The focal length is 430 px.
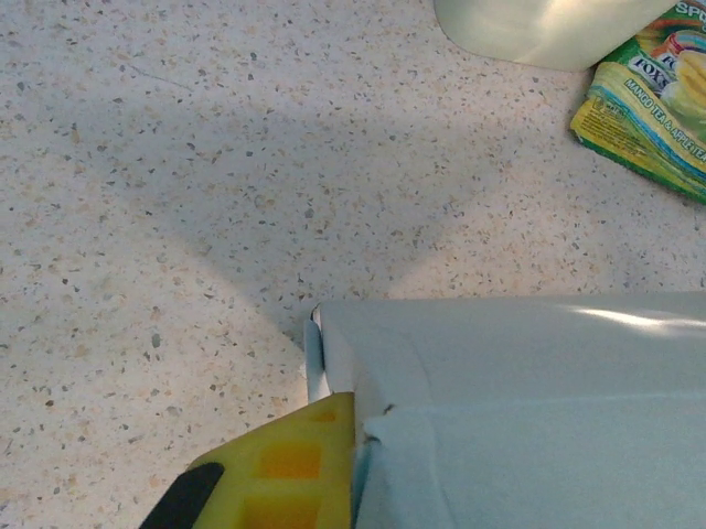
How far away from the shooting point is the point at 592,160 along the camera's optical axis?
0.863ft

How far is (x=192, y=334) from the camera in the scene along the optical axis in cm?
17.6

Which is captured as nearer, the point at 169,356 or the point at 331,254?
the point at 169,356

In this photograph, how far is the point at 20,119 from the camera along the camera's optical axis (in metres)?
0.174

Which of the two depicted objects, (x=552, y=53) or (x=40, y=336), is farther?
(x=552, y=53)

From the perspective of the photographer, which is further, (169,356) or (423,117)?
(423,117)

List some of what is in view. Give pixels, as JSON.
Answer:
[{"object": "box", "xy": [530, 408]}]

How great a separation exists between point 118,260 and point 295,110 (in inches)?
4.19

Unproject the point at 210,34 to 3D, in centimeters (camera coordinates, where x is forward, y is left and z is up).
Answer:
(20.6, 6.9, 11.1)

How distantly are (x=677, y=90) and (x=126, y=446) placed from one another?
0.343 m

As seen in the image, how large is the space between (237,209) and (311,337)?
6.6 cm

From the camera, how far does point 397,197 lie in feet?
0.713

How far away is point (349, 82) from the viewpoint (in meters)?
0.223

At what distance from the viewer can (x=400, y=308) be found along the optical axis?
0.194 meters

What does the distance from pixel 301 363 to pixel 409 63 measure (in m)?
0.171

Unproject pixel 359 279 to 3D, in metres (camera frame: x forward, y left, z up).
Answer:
(0.202, -0.003, -0.007)

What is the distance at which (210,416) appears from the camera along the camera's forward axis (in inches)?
6.75

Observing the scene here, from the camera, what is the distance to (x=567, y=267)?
0.240 meters
